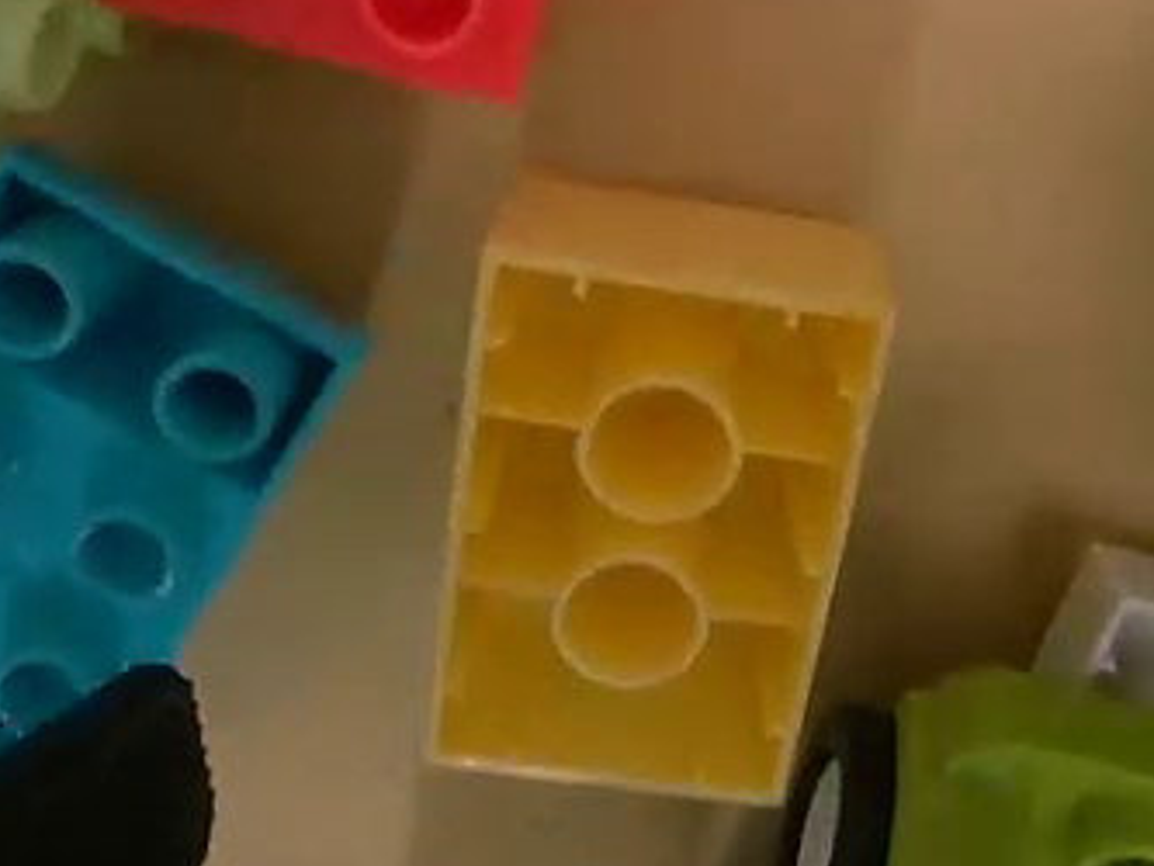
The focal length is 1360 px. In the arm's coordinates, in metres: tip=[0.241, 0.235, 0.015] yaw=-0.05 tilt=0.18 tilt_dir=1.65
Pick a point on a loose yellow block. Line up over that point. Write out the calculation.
Loose yellow block: pixel (656, 490)
Spot straight below the gripper: (724, 573)
Gap right in the image ≈ -0.005 m
Gap up in the image ≈ 0.009 m
Image right, in the arm's axes = (cos(yaw), sin(yaw)) = (cos(-0.05), sin(-0.05)) = (0.999, -0.050)
Image up, in the arm's axes = (-sin(yaw), cos(yaw)) = (0.050, 0.999)
Move = gap right × image right + gap up × image up = -0.005 × (0.999, -0.050) + 0.009 × (0.050, 0.999) = (-0.005, 0.009) m
Target = tip + move = (0.241, 0.235) + (-0.005, 0.009) = (0.236, 0.244) m
Length of the move = √((-0.005)² + 0.009²) = 0.010 m
Lined up already (within 0.02 m)? 0.010 < 0.02, so yes
